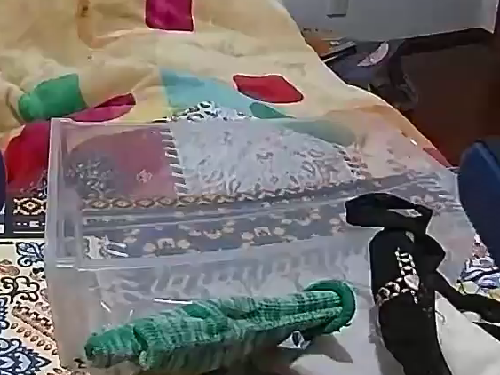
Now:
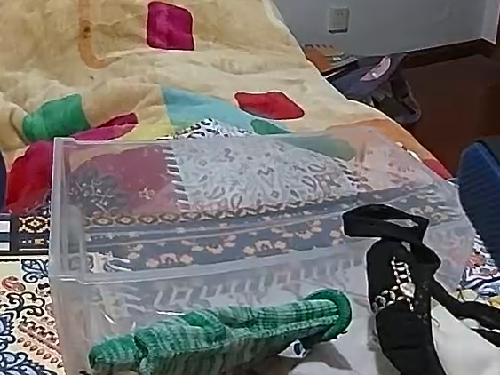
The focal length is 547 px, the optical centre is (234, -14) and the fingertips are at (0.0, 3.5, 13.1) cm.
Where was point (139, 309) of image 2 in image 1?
[136, 296]
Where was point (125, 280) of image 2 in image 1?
[123, 266]
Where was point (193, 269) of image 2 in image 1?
[191, 256]
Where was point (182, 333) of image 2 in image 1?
[183, 326]
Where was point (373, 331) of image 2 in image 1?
[375, 324]
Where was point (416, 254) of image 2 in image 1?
[421, 245]
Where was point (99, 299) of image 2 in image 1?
[96, 285]
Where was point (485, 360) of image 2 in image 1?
[488, 355]
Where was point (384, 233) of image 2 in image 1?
[387, 222]
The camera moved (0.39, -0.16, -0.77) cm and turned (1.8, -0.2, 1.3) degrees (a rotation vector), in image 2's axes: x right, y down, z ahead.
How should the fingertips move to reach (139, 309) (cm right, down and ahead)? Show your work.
Same point in image 1: (136, 296)
Lens distortion: too large to triangulate
Depth by eye ≈ 23.4 cm
Right of the camera ≈ -4.7 cm
Down from the camera ≈ 16.0 cm
From the fingertips = (right, down, depth) - fingertips = (-4.7, 16.0, 23.4) - (0.0, 3.5, 13.1) = (-4.7, 12.5, 10.3) cm
Is that point where the fingertips would close? no
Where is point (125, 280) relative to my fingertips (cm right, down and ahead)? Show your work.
Same point in image 1: (123, 266)
Lens distortion: too large to triangulate
Depth by eye ≈ 22.8 cm
Right of the camera ≈ -5.2 cm
Down from the camera ≈ 13.9 cm
From the fingertips = (right, down, depth) - fingertips = (-5.2, 13.9, 22.8) - (0.0, 3.5, 13.1) = (-5.2, 10.4, 9.7) cm
Is that point where the fingertips would close? no
